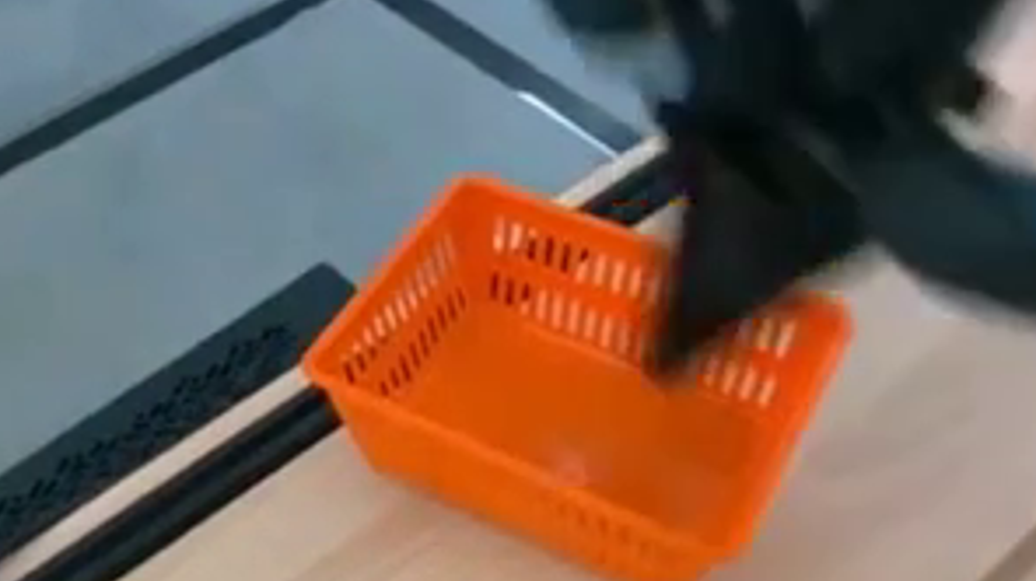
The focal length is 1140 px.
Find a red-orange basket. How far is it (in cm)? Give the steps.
Location: (572, 390)
Opposite edges: (376, 275), (788, 468)
Size in pixels = √((788 − 376)² + (468 − 275)²) = 455 px
Physical size ≈ 16.1 cm
Depth = focal length × physical size ÷ size in pixels = 1140 × 16.1 ÷ 455 = 40.3 cm
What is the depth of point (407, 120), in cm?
195.9
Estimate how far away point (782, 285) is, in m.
0.311
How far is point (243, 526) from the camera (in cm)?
42.0
